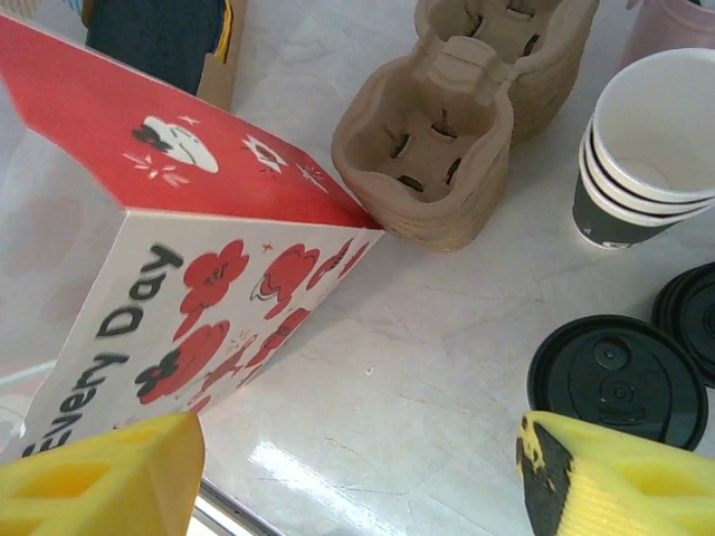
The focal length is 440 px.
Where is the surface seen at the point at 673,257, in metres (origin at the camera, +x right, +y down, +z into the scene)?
(0.257, -0.010, 0.348)

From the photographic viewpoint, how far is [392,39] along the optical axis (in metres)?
0.476

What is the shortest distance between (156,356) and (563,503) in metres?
0.176

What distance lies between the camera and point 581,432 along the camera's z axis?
0.256 feet

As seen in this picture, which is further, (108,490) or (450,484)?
(450,484)

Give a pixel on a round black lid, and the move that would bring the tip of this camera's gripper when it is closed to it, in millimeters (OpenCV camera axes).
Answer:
(615, 380), offset (141, 25, 143)

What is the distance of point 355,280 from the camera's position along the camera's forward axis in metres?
0.423

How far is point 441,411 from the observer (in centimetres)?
37.2

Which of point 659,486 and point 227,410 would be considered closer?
point 659,486

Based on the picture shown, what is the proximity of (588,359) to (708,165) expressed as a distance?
150mm

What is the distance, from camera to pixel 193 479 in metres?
0.089

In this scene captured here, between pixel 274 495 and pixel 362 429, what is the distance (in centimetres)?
10.3

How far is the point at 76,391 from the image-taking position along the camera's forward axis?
0.162 m

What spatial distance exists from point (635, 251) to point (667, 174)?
0.066 meters

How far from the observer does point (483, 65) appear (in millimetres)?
279

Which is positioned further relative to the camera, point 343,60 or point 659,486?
point 343,60

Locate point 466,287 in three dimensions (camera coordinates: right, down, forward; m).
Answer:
(0.101, 0.016, 0.391)

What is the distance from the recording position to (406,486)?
0.367m
